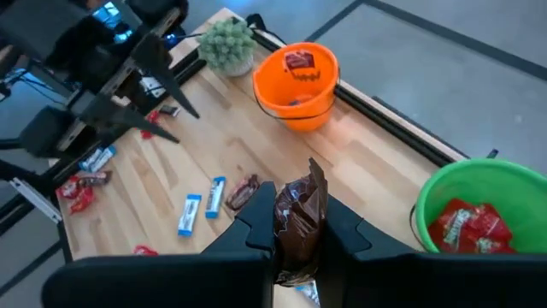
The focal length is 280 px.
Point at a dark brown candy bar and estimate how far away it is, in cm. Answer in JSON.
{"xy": [248, 186], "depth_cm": 55.7}
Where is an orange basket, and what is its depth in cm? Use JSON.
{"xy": [297, 75], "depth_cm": 59.6}
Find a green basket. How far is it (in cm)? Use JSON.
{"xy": [497, 182], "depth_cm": 36.7}
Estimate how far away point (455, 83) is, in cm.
137.3
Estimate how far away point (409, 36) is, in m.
1.56
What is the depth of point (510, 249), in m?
0.36
